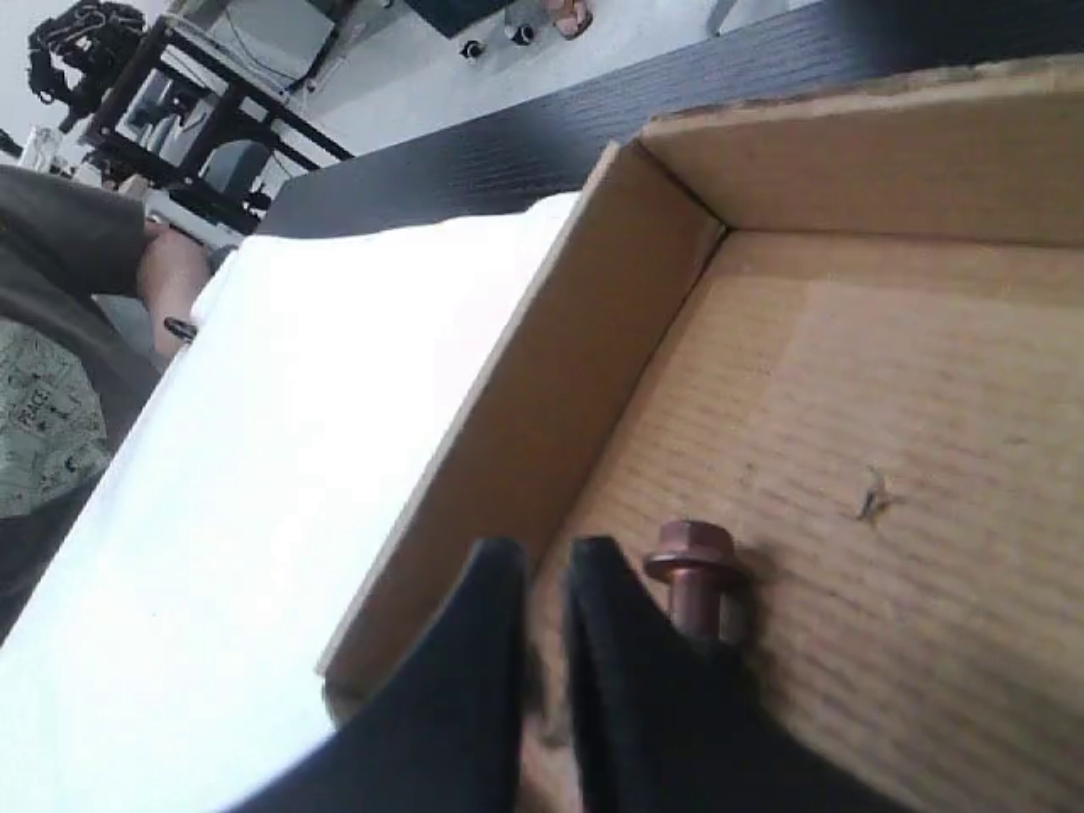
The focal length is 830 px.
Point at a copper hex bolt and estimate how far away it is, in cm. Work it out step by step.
Position in the image: (695, 559)
Opposite edges: (650, 555), (724, 592)
Span in pixels = √((724 − 650)² + (592 − 555)²) = 83 px
Physical span ≈ 1.6 cm
Distance from the camera = focal length × physical span / span in pixels = 830 × 1.6 / 83 = 16.0 cm
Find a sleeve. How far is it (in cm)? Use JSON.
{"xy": [85, 227], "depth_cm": 89.8}
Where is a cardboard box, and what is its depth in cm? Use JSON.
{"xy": [796, 297], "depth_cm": 19.4}
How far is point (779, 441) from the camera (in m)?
0.18
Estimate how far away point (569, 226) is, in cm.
20.8
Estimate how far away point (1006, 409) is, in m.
0.15
